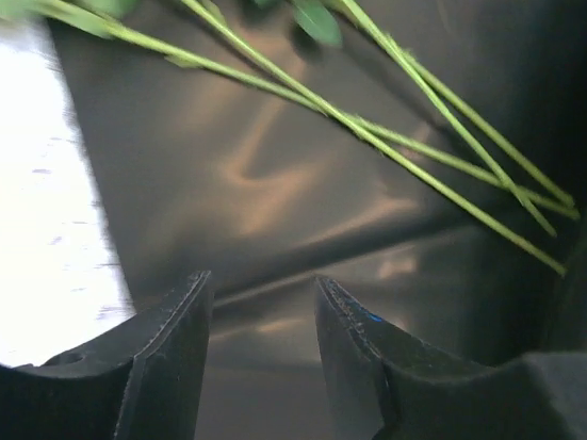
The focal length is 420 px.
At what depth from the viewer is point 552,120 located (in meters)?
0.317

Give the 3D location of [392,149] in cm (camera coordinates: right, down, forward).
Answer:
(6.9, -4.9, 29.9)

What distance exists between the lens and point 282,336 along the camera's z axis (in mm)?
297

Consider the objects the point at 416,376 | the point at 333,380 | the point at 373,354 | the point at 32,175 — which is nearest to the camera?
the point at 416,376

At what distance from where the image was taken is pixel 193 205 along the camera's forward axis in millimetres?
281

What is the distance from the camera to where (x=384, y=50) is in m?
0.293

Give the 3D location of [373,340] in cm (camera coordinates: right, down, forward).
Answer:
(1.6, 2.5, 8.6)

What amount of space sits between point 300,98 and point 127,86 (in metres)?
0.115

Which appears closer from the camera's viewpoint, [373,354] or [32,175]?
[373,354]

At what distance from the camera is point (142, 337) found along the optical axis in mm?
85

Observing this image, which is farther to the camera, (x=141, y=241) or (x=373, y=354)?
(x=141, y=241)

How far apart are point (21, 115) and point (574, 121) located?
38.8 cm

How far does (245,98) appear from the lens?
28.1 centimetres

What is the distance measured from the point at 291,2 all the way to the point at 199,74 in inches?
3.04

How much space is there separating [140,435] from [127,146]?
24.0cm

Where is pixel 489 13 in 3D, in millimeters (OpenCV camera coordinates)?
(137, -145, 303)

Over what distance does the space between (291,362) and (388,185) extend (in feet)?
0.473

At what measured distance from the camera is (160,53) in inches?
10.62

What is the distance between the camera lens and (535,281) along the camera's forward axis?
1.066 feet

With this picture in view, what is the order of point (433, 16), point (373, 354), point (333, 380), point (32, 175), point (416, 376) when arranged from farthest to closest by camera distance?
1. point (433, 16)
2. point (32, 175)
3. point (333, 380)
4. point (373, 354)
5. point (416, 376)

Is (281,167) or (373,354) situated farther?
(281,167)

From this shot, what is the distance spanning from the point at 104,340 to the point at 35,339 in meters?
0.241

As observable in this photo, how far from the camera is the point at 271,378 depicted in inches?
11.70
